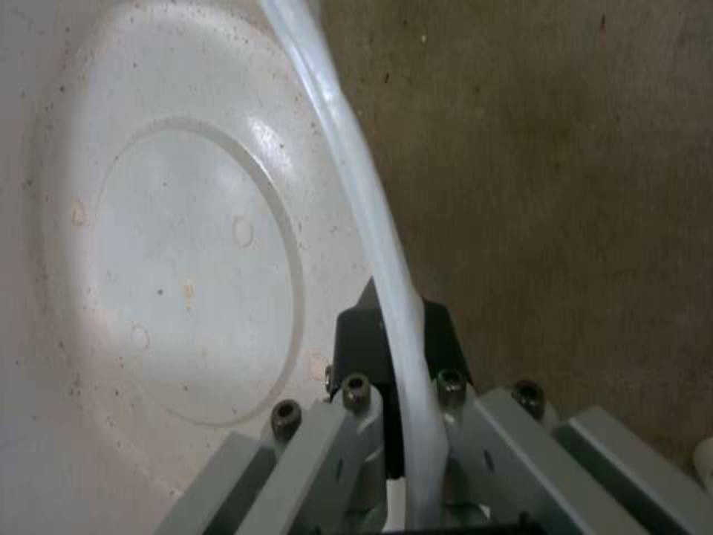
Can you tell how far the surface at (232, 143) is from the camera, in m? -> 0.150 m
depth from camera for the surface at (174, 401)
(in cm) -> 18.2 cm
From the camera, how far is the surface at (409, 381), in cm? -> 9.4 cm
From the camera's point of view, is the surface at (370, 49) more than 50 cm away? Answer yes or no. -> yes
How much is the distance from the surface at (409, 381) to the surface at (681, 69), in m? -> 0.736 m
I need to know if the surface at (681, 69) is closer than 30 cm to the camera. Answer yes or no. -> no
